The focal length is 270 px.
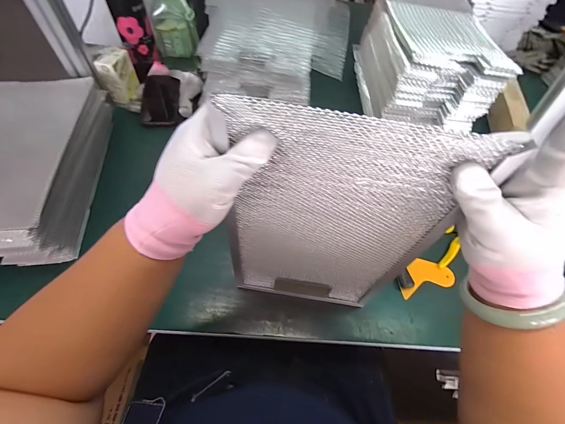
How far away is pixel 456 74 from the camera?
0.54 m

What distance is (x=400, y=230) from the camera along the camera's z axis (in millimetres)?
273

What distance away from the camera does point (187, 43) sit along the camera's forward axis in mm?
694

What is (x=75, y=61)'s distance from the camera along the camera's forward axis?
0.55 meters

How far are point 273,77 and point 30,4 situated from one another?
1.394ft

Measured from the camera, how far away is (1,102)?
55.2cm

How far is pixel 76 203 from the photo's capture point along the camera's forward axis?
475 mm

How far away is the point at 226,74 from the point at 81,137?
300 millimetres

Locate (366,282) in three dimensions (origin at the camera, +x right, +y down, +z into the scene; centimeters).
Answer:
(11.4, 9.6, 37.4)

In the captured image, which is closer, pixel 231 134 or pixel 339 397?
pixel 231 134

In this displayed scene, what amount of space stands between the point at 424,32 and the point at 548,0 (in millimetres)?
551

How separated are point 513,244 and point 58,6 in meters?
0.74

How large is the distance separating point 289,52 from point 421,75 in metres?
0.25

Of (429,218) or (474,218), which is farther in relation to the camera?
(429,218)

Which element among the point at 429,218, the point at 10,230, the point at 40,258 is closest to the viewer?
the point at 429,218

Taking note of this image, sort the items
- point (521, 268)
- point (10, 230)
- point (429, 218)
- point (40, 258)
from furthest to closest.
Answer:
point (40, 258)
point (10, 230)
point (429, 218)
point (521, 268)

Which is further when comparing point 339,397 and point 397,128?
point 339,397

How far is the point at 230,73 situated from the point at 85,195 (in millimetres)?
368

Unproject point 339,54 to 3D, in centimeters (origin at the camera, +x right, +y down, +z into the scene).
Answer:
(11.4, -31.4, 54.7)

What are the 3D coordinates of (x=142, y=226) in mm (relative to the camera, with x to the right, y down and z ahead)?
(-107, 11, 210)

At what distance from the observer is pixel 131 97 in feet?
2.12

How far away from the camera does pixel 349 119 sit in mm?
215

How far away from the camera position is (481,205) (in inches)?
7.30
